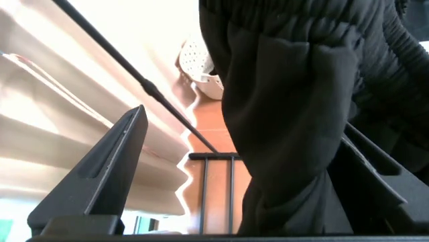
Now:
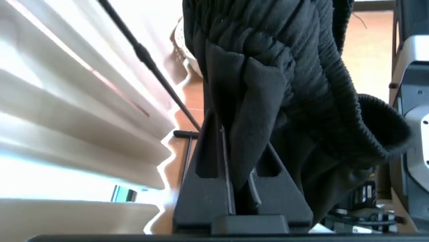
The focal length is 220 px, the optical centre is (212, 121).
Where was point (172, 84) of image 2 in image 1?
[182, 108]
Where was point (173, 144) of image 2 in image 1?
[189, 167]
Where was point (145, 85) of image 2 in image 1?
[156, 112]
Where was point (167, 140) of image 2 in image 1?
[182, 163]
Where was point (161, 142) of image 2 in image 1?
[177, 166]
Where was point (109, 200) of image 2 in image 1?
[132, 232]
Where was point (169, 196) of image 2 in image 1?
[190, 220]
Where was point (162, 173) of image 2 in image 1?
[181, 198]
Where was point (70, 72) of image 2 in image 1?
[84, 112]
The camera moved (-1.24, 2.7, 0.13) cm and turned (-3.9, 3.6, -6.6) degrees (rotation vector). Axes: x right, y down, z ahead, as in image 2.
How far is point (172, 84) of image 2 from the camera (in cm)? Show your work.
Same point in image 1: (182, 108)
Lens distortion: small
Without the rotation = (182, 108) rotated by (3.9, -3.6, 6.6) degrees = (170, 88)
Parallax in y = 88 - 84 = 4 px, too small to triangulate
Depth by eye ≈ 135.1 cm
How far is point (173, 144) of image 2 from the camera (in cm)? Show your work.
Same point in image 1: (189, 167)
Lens distortion: small
Without the rotation = (189, 167) rotated by (3.9, -3.6, 6.6) degrees = (171, 148)
Parallax in y = 148 - 144 = 4 px, too small to triangulate
Depth by eye ≈ 139.7 cm
